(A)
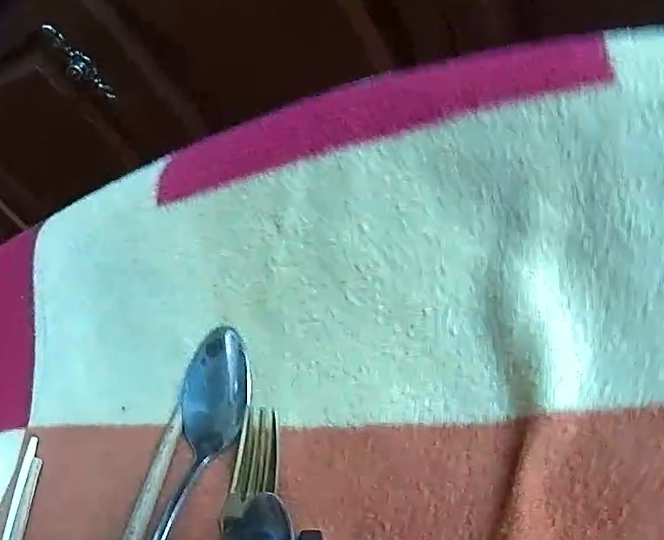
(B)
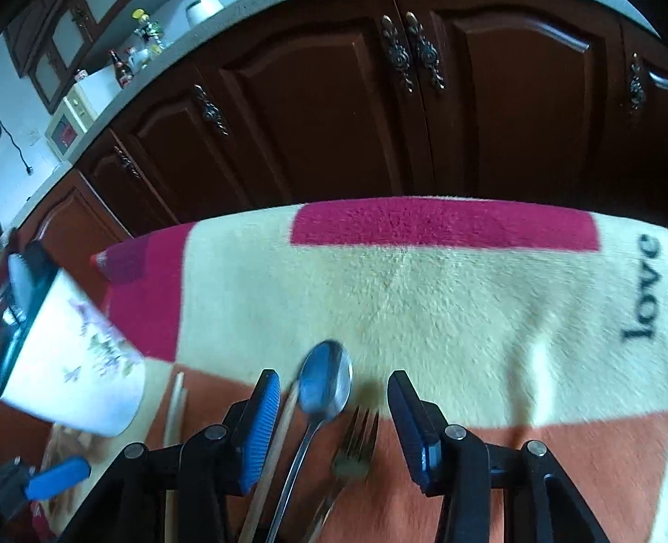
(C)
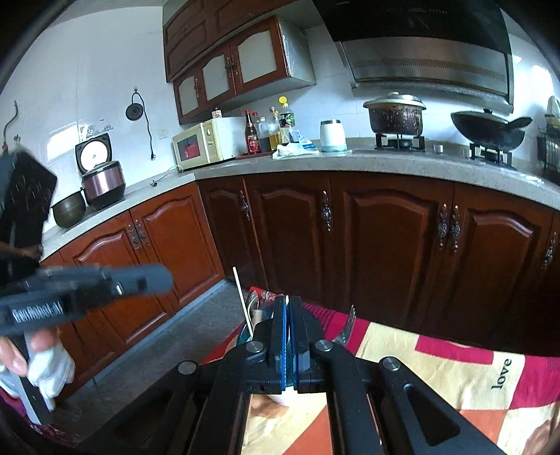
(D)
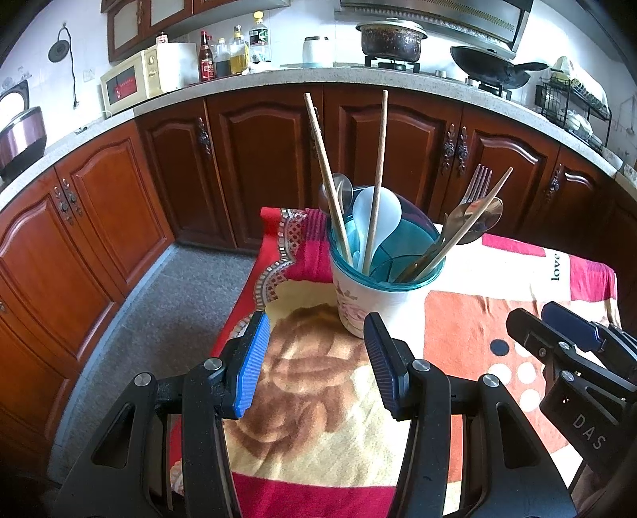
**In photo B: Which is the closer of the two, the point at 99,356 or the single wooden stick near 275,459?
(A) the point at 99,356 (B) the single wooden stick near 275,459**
(B) the single wooden stick near 275,459

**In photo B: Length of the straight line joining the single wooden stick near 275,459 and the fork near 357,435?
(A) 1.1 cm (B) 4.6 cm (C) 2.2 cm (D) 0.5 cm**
(B) 4.6 cm

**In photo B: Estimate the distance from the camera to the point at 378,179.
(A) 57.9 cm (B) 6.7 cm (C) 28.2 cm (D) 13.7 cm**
(A) 57.9 cm

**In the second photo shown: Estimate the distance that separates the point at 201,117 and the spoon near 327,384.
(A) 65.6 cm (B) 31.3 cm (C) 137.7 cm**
(A) 65.6 cm

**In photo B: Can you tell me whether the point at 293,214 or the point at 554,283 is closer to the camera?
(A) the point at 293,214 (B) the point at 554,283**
(B) the point at 554,283

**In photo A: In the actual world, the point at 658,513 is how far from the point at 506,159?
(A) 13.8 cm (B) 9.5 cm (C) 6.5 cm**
(B) 9.5 cm

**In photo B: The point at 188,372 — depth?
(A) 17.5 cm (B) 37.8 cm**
(A) 17.5 cm

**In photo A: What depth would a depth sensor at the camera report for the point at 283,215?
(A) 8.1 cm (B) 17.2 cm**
(B) 17.2 cm

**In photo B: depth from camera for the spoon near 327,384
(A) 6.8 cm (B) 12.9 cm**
(B) 12.9 cm

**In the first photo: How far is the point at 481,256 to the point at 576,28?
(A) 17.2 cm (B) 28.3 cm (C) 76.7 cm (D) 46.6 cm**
(D) 46.6 cm

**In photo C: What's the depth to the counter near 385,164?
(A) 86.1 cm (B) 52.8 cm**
(B) 52.8 cm

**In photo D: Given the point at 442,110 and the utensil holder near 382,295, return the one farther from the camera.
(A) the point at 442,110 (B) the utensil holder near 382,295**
(A) the point at 442,110

